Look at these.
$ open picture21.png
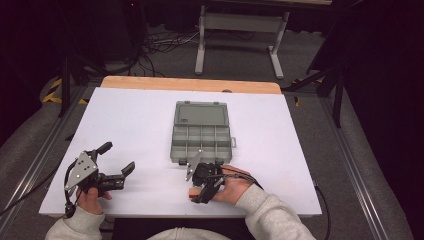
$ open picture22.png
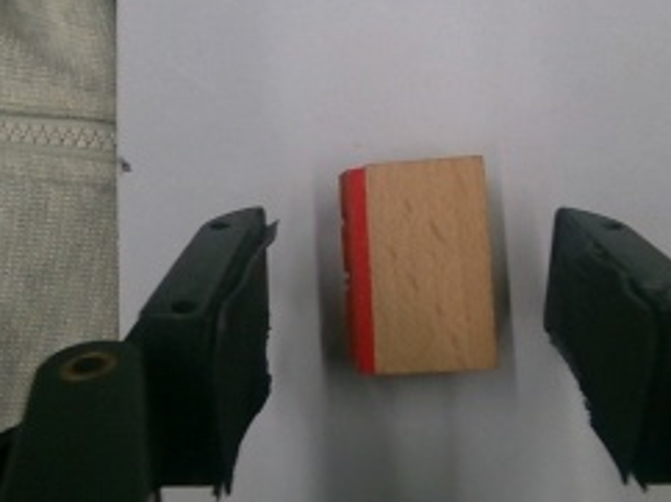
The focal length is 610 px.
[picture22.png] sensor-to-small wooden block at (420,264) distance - 100mm
